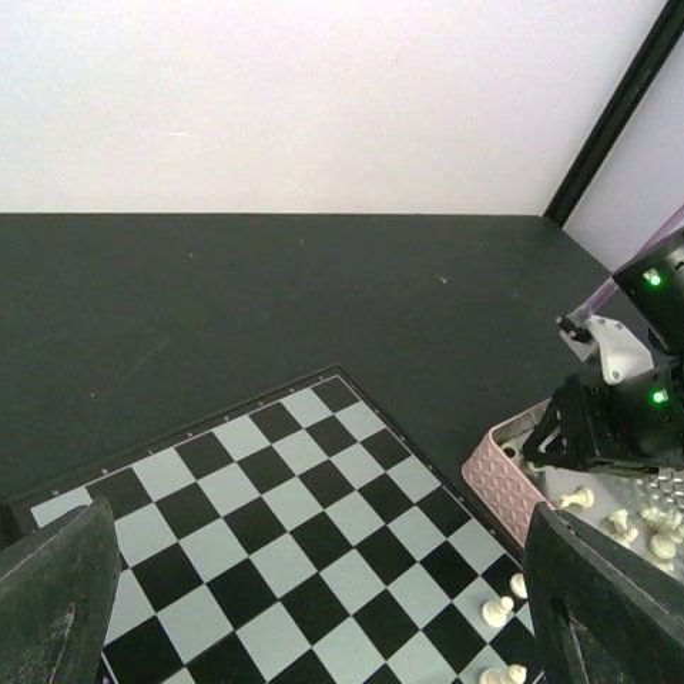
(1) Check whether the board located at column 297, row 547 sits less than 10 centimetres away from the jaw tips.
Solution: no
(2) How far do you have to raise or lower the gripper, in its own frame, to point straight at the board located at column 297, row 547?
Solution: down by 20.1 centimetres
